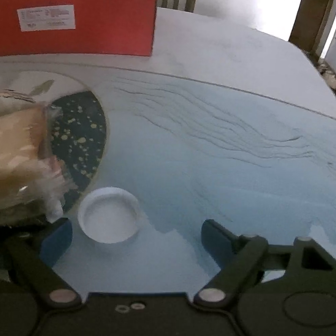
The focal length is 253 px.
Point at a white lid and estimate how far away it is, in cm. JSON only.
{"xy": [110, 219], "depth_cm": 16.7}
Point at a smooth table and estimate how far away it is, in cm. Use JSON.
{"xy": [211, 152], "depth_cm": 20.9}
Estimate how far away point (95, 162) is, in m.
0.197
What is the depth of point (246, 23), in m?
1.005
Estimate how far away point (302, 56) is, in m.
0.386
